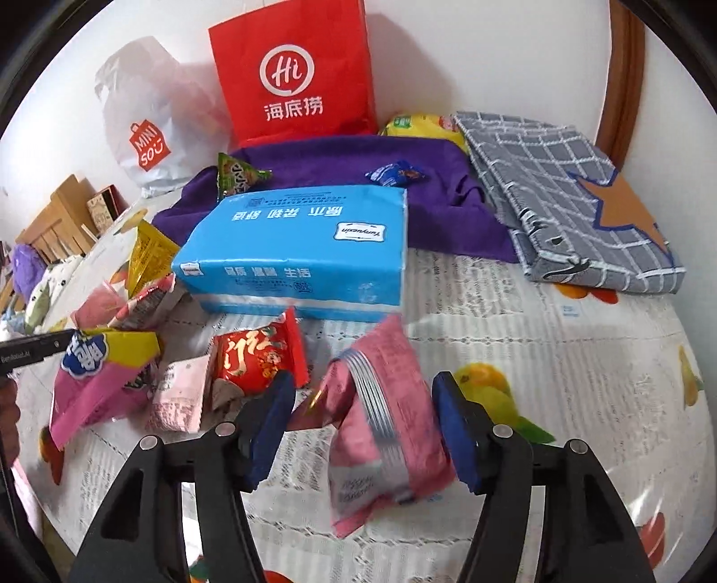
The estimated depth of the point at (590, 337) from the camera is 0.156 meters.
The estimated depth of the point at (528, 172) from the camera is 0.263 meters.
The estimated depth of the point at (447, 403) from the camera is 0.091 meters.
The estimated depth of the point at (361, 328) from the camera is 0.177 meters.
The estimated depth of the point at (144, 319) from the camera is 0.153 meters.
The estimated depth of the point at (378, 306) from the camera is 0.162 meters.
